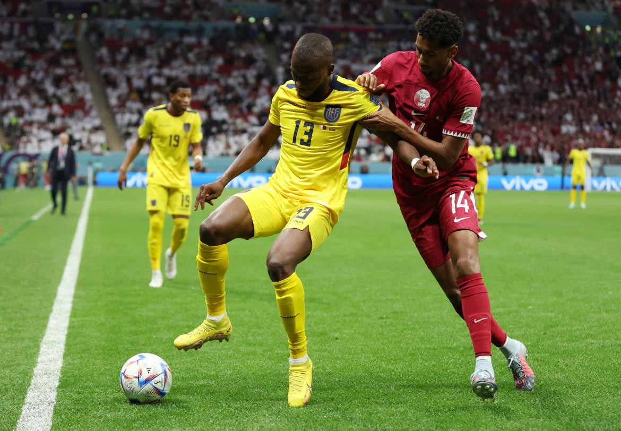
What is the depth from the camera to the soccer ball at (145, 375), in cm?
421.5
